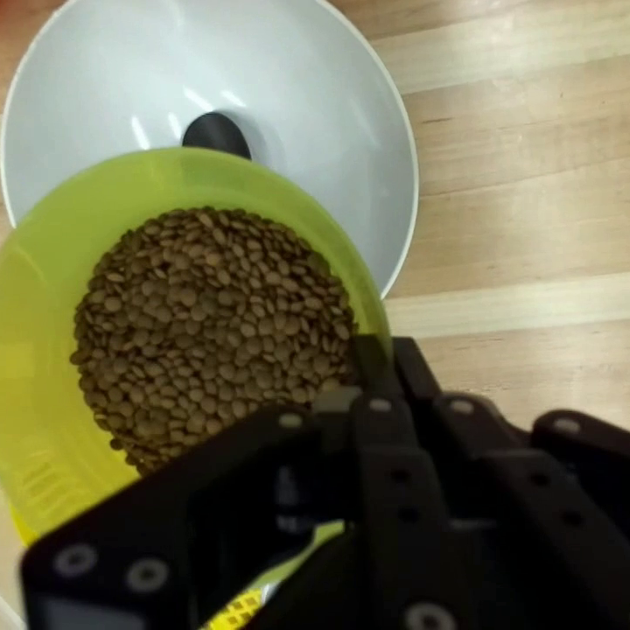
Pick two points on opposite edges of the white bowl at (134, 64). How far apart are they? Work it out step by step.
True size ~ 16.3 cm
Opposite edges: (12, 83), (416, 158)
Size in the image = sqrt((416 - 12)**2 + (158 - 83)**2) = 411 px
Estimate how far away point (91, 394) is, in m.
0.21
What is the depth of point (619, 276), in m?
0.33
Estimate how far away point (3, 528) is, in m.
0.42
